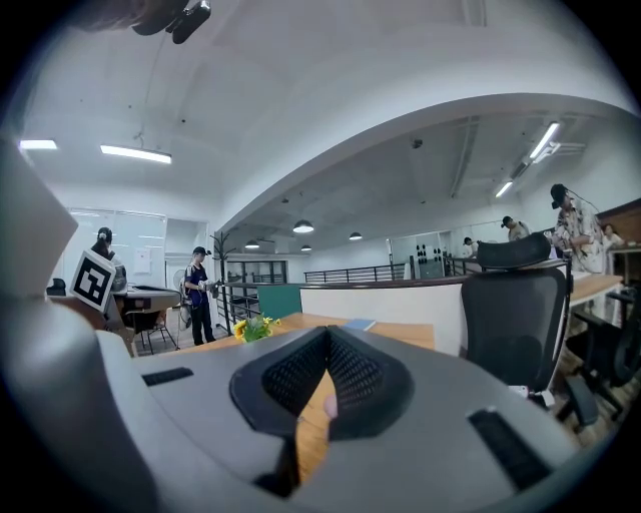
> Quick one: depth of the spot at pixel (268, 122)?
about 1.85 metres
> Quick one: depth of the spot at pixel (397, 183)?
about 3.84 metres
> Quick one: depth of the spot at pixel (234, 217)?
about 2.41 metres
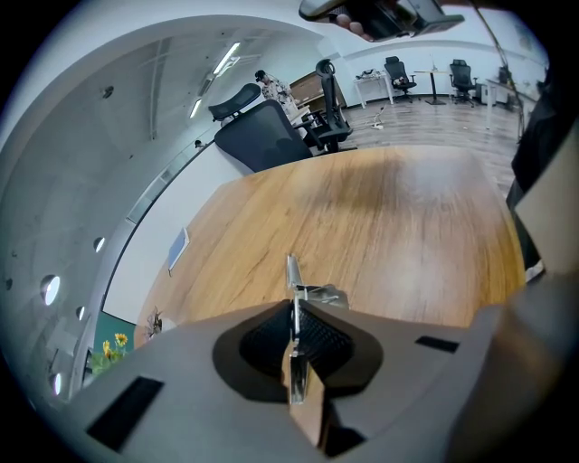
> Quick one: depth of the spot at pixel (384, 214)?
about 0.16 metres
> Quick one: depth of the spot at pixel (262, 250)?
about 0.24 metres
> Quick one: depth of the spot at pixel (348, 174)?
about 0.24 metres
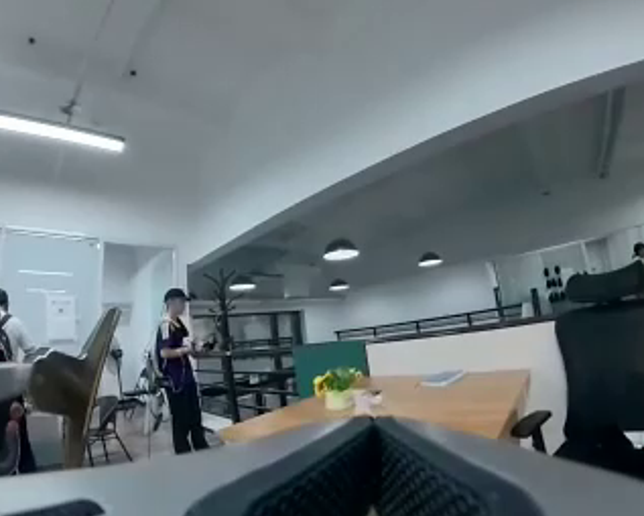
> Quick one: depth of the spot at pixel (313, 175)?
about 2.41 metres
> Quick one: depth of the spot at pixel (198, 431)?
about 2.36 metres
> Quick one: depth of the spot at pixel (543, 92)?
about 1.23 metres
